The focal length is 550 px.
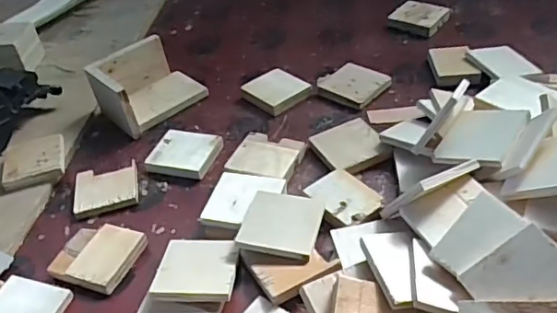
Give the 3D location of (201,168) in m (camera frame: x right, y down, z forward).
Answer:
(-0.109, 0.016, 0.770)

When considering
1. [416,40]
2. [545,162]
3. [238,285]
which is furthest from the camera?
[416,40]

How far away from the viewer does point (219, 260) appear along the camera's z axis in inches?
24.98

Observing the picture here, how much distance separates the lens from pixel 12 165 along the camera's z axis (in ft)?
2.636

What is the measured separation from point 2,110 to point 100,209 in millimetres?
256

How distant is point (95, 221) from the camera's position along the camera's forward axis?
73.7cm

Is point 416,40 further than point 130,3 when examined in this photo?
No

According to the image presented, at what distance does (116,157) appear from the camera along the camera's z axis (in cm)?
83.1

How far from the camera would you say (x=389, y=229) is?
0.622 meters

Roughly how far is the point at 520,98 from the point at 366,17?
1.490 feet

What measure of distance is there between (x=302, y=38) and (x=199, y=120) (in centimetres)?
29.0

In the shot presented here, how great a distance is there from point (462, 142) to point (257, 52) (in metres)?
0.483

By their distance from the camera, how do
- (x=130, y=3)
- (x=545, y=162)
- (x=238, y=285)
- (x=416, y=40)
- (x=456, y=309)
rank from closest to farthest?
(x=456, y=309)
(x=545, y=162)
(x=238, y=285)
(x=416, y=40)
(x=130, y=3)

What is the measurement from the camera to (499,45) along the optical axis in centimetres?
94.1

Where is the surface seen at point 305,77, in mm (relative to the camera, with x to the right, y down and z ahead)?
(46, -133, 924)

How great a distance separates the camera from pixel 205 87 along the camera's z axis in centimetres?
93.4

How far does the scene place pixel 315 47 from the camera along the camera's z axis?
1.012 meters

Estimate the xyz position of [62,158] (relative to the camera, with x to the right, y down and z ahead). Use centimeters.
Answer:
(-32.6, 0.3, 82.3)

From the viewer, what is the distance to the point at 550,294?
481 mm

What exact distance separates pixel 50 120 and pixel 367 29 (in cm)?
59.3

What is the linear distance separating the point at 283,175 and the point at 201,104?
0.246m

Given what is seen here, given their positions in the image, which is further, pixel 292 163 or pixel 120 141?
pixel 120 141

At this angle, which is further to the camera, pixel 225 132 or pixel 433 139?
pixel 225 132
